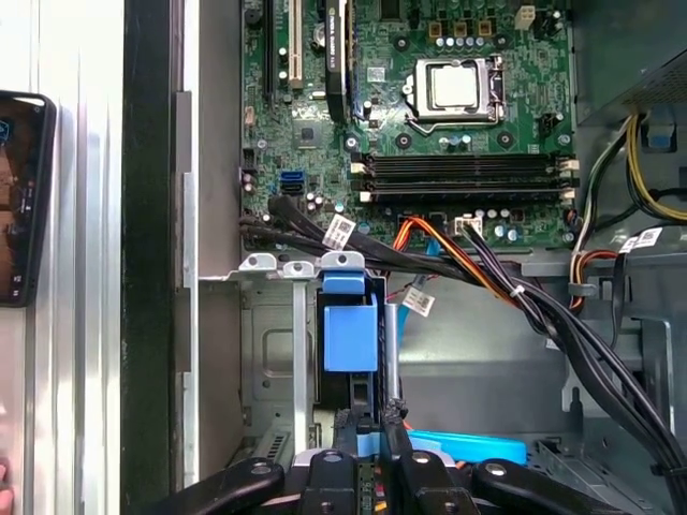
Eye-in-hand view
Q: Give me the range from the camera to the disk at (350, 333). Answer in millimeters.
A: 168
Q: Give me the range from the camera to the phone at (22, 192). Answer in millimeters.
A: 324
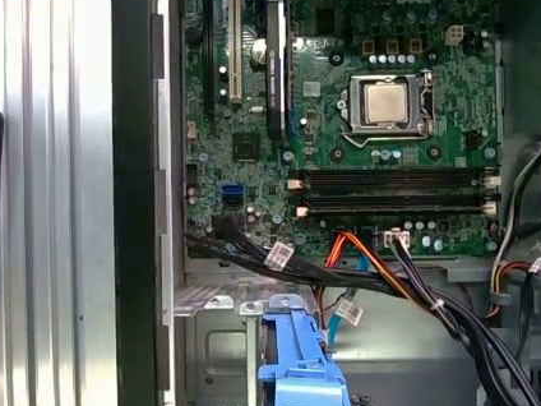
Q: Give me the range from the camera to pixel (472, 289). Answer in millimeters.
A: 398
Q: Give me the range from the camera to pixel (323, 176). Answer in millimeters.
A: 390
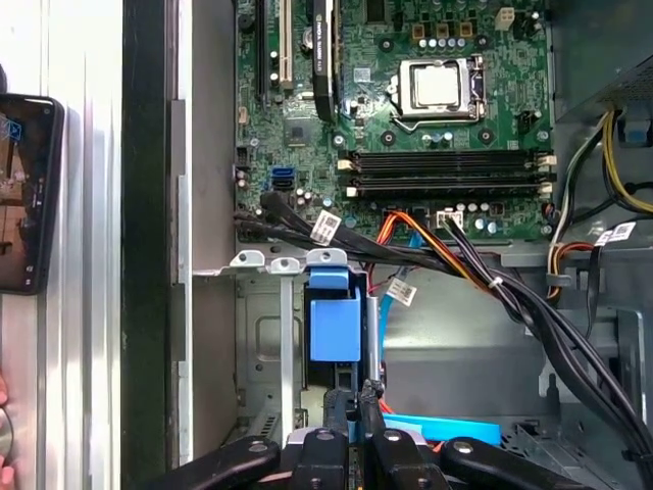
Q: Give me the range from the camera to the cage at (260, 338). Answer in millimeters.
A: 325
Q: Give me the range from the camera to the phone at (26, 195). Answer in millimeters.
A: 332
